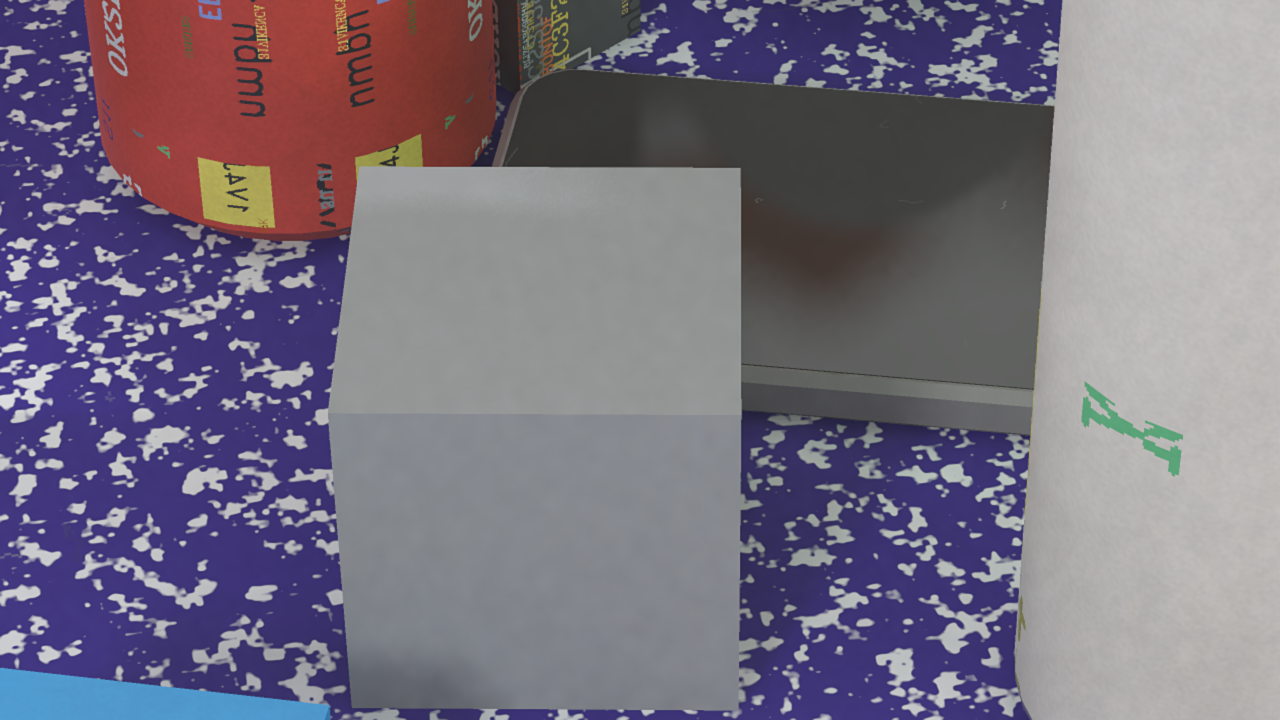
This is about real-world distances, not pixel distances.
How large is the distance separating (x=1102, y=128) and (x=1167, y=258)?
0.016 metres

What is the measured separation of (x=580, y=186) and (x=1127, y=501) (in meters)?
0.092

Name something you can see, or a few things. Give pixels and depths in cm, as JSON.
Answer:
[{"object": "cube", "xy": [540, 438], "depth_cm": 46.1}]

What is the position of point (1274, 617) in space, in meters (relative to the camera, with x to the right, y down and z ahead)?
(0.075, 0.030, 0.445)

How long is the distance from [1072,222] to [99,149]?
0.206m

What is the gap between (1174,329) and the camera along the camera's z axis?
0.423 metres

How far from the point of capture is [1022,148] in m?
0.570

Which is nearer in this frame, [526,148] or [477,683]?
[477,683]

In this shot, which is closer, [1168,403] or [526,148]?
[1168,403]

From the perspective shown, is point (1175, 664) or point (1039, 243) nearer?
point (1175, 664)

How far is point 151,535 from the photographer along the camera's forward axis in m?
0.517

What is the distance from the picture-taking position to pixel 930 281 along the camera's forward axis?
1.790ft

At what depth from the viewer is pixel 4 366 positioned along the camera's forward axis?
0.546 m

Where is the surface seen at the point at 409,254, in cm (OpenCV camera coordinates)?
(-2.9, -1.3, 48.3)

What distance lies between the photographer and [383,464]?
46.4cm

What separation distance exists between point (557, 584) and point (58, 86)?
16.4 centimetres

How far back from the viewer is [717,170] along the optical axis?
49.6 cm

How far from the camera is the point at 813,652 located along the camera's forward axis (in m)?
0.498
